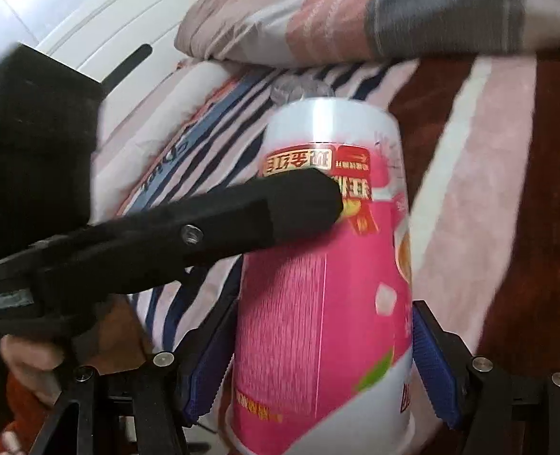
Can you tell if the blanket near (536, 237) is closer to the camera than the pink cup near (321, 284)? Write 1 for yes and 0 for no.
=> 0
In this picture, how far from the camera is the point at (324, 257), in inches?
=> Approx. 3.4 inches.
How far away does the point at (274, 160) sit from the point where this was shot, in inches?
=> Approx. 4.2 inches.
